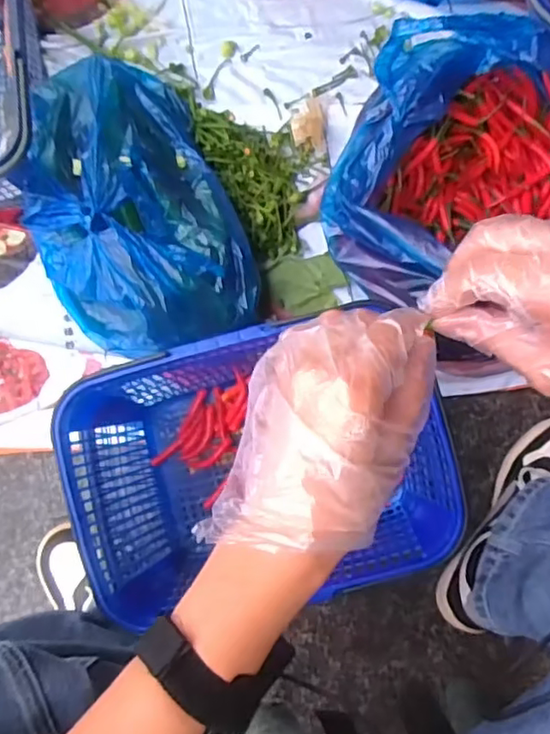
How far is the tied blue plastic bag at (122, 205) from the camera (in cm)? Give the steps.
Edges: (60, 71), (191, 342)
Physical span ~ 33.6 cm
Span in pixels = sqrt((191 - 60)**2 + (342 - 71)**2) = 301 px
Focal length ~ 620 px
Distance = focal length * physical span / span in pixels = 620 * 33.6 / 301 = 69.2 cm
